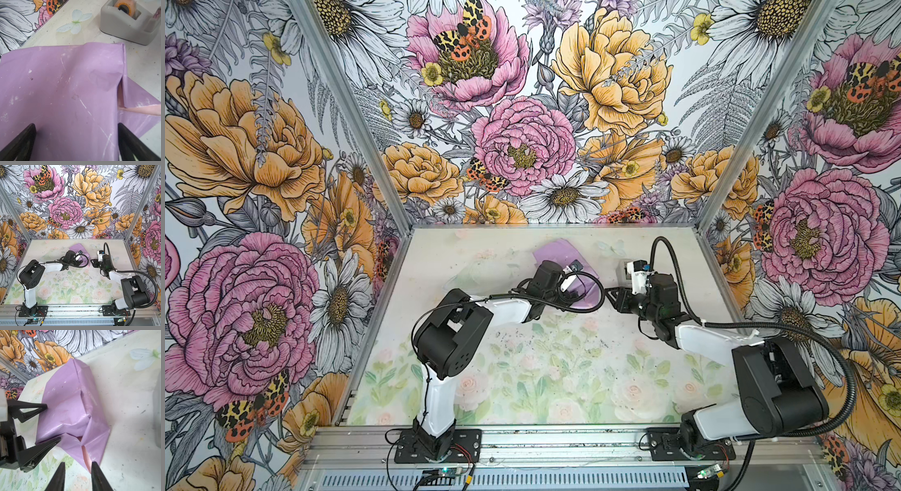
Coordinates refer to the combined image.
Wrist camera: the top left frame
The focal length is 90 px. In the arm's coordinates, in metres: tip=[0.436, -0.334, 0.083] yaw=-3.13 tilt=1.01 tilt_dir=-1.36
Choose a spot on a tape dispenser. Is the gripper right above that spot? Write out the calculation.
Tape dispenser: pixel (118, 25)
Going straight down, the gripper lands at: (75, 129)
Error right in the image: about 0.083 m
Error up in the image: about 0.182 m
Image right, in the arm's axes = (cos(yaw), sin(yaw)) = (cos(-3.13), sin(-3.13)) = (-1.000, -0.012)
Image up, in the arm's axes = (-sin(yaw), cos(yaw)) = (0.012, -1.000)
Move = error right * image right + error up * image up = 0.083 * (-1.000, -0.012) + 0.182 * (0.012, -1.000) = (-0.081, -0.183) m
Target = tip + move = (0.436, -0.334) + (-0.081, -0.183) = (0.355, -0.517) m
Distance to move = sqrt((-0.081)^2 + (-0.183)^2) = 0.200 m
Lined up (within 0.02 m)? 0.200 >= 0.02, so no
